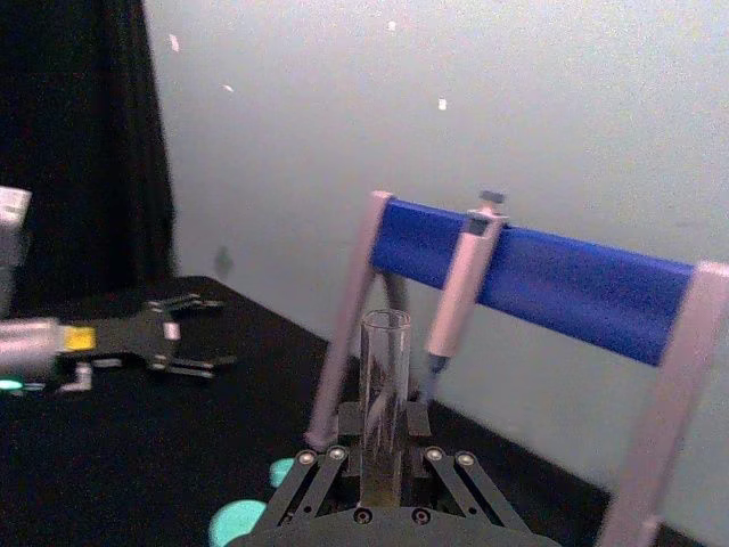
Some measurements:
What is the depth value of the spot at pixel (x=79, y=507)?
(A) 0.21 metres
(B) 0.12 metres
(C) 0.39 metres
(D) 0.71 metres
C
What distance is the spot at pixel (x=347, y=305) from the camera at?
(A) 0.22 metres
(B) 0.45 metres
B
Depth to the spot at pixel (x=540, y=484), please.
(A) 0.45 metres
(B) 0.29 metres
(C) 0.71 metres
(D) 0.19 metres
A
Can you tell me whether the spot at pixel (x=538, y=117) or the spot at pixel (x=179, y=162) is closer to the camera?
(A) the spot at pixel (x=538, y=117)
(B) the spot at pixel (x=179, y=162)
A
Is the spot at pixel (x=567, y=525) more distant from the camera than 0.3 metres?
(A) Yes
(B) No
A
